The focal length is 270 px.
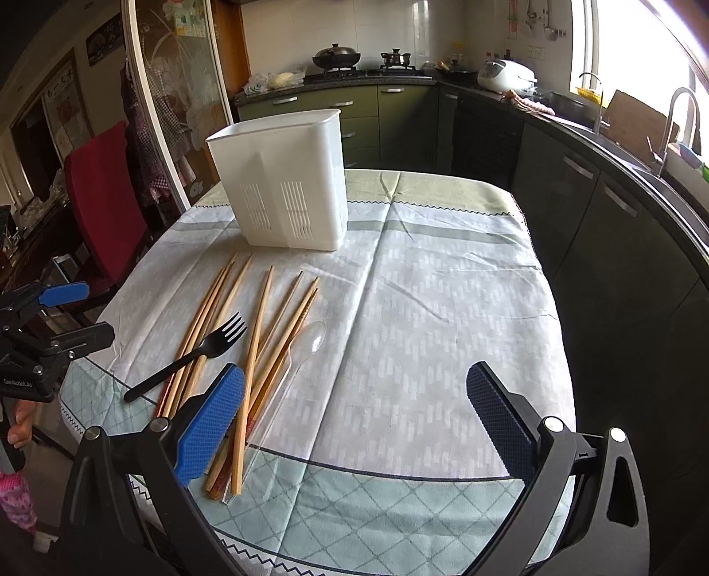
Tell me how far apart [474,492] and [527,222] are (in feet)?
3.381

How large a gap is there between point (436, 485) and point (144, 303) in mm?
395

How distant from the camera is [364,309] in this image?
10.31 inches

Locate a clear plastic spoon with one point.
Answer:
(293, 368)

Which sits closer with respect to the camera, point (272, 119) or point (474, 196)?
point (272, 119)

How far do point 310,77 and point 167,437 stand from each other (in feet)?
6.995

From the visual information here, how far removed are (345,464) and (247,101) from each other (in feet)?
5.894

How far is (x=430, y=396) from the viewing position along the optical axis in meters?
0.200

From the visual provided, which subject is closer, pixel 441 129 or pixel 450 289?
pixel 450 289

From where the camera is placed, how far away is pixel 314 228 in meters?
0.298

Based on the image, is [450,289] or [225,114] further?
[225,114]

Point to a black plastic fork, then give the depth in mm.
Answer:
(195,355), 232 mm

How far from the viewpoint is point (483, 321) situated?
0.240m

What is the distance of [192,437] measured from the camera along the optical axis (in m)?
0.065

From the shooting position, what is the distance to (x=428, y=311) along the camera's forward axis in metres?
0.254

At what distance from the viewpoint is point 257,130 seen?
0.213 metres

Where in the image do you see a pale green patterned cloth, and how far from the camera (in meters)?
[434,310], 0.253 meters

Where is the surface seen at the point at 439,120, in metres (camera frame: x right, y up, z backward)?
(0.559, 1.103, -1.433)

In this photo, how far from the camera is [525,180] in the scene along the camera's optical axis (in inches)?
32.16

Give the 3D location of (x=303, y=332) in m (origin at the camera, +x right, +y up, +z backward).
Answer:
(-0.045, -0.037, -0.250)
